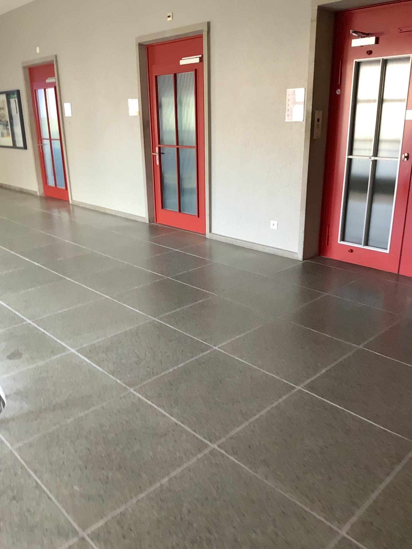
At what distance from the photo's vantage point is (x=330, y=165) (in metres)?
4.60

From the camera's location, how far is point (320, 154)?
458 centimetres

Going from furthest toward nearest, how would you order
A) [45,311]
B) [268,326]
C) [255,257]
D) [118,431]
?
[255,257], [45,311], [268,326], [118,431]

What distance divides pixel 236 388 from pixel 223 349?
18.3 inches

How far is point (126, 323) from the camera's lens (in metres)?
3.47

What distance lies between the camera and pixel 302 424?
7.58 ft

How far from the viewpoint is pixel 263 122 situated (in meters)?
4.78

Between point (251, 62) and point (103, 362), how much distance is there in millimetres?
3429

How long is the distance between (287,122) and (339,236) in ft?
4.22

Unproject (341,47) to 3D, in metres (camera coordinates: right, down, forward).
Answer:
(1.25, -2.10, 4.27)

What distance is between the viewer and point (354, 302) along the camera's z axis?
3801mm

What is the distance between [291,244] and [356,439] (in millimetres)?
2996

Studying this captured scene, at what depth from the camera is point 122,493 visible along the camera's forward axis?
6.22 feet

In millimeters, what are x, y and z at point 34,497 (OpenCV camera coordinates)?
(-710, 926, 1889)

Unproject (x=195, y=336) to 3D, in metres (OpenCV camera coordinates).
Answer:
(-0.08, 0.45, 3.25)

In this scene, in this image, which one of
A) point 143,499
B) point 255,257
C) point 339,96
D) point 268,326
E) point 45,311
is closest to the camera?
point 143,499

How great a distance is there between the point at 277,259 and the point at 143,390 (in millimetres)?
2663

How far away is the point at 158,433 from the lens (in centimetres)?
226

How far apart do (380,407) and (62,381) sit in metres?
1.80

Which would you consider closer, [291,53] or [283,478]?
[283,478]

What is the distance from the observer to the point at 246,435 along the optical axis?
7.34 ft

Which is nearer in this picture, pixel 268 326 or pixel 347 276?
pixel 268 326

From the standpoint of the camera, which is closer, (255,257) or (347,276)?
(347,276)
